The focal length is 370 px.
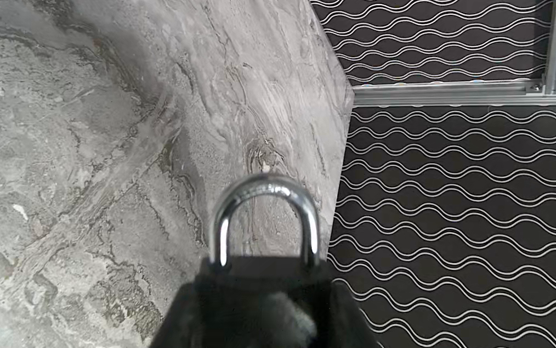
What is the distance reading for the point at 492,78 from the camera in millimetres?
764

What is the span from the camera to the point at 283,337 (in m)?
0.086

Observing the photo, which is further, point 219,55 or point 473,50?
point 473,50

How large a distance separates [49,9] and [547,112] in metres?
0.839

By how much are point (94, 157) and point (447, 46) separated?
0.677 meters

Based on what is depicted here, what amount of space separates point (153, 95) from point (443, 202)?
2.012 feet

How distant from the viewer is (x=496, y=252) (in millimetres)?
686

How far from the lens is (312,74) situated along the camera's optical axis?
667 mm

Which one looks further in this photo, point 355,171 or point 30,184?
point 355,171

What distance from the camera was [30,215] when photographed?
10.77 inches

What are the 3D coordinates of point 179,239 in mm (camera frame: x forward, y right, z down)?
(408, -105, 60)

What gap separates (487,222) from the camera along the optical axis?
0.708 metres

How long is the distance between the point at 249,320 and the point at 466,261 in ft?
2.318

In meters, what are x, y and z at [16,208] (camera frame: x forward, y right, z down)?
(0.263, -0.184, 0.021)

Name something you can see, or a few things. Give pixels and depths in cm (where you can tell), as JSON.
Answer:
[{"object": "silver shackle", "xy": [266, 218]}, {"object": "black padlock", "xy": [263, 292], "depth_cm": 9.0}]

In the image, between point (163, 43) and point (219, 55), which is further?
point (219, 55)

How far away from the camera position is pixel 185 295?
0.295ft

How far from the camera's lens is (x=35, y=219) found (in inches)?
10.87
